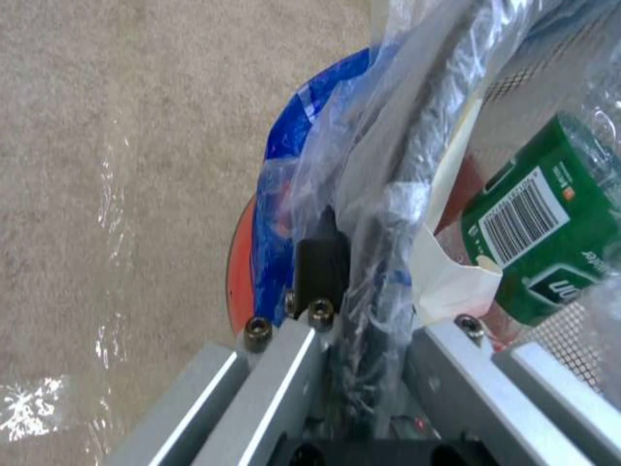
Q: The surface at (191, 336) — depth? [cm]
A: 41.4 cm.
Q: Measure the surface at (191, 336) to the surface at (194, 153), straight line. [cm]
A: I'd say 21.0 cm.
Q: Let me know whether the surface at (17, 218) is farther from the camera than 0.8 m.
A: No
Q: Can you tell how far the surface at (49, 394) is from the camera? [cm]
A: Its depth is about 33.5 cm.
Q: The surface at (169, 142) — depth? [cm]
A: 47.7 cm, roughly.
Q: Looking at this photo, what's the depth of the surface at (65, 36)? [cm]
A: Close to 45.5 cm.
